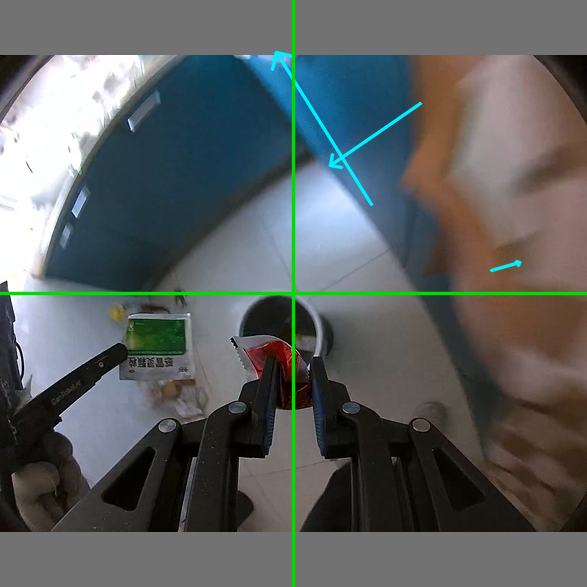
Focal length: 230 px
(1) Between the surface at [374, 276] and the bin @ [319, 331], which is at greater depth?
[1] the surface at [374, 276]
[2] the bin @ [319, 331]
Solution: 1
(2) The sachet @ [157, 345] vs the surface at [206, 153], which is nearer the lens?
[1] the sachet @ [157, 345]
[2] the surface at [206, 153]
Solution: 1
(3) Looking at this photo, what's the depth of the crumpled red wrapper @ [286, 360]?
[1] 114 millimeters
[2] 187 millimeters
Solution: 1
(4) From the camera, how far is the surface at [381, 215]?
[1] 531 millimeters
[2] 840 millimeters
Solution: 1
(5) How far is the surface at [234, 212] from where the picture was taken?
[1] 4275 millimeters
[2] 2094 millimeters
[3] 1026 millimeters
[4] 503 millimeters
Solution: 3
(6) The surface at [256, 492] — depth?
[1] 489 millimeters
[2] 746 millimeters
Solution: 2
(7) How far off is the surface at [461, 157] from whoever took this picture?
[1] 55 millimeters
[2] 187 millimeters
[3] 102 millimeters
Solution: 3
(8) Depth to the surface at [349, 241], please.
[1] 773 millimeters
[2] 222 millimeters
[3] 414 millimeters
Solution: 1
